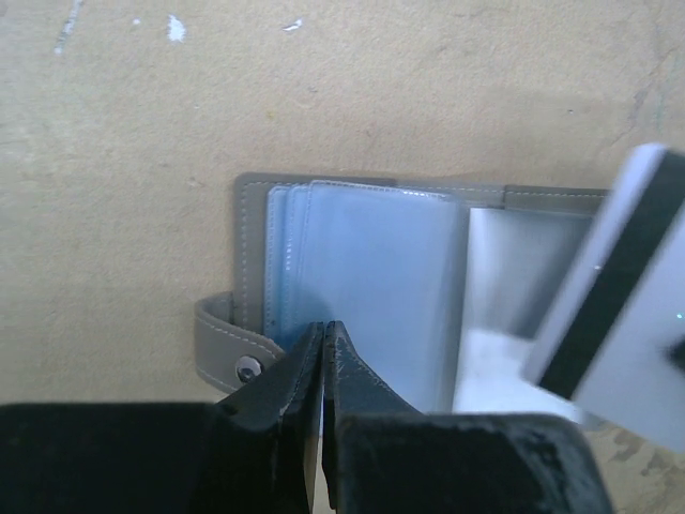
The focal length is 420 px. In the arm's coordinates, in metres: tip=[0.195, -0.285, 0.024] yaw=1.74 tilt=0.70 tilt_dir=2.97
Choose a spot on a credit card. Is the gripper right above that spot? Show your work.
Credit card: at (621, 311)
Where the gripper would land: (317, 320)
Gap right in the picture: about 0.083 m
Gap up in the picture: about 0.012 m
Picture right, in the arm's axes = (cos(yaw), sin(yaw)) = (cos(1.74), sin(1.74)) = (-0.168, 0.986)
Picture up, in the arm's axes = (-sin(yaw), cos(yaw)) = (-0.986, -0.168)
Move = gap right * picture right + gap up * picture up = 0.083 * (-0.168, 0.986) + 0.012 * (-0.986, -0.168) = (-0.026, 0.080) m
Target = tip + move = (0.195, -0.285) + (-0.026, 0.080) = (0.169, -0.205) m
Length of the move = sqrt((-0.026)^2 + 0.080^2) = 0.084 m
Lined up (within 0.02 m)? 0.084 >= 0.02, so no
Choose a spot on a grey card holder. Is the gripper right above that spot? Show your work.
Grey card holder: at (364, 257)
Where the gripper would land: (317, 320)
Gap right in the picture: about 0.015 m
Gap up in the picture: about 0.025 m
Picture right, in the arm's axes = (cos(yaw), sin(yaw)) = (cos(1.74), sin(1.74)) = (-0.168, 0.986)
Picture up, in the arm's axes = (-sin(yaw), cos(yaw)) = (-0.986, -0.168)
Move = gap right * picture right + gap up * picture up = 0.015 * (-0.168, 0.986) + 0.025 * (-0.986, -0.168) = (-0.027, 0.011) m
Target = tip + move = (0.195, -0.285) + (-0.027, 0.011) = (0.168, -0.274) m
Length of the move = sqrt((-0.027)^2 + 0.011^2) = 0.029 m
Lined up (within 0.02 m)? 0.029 >= 0.02, so no
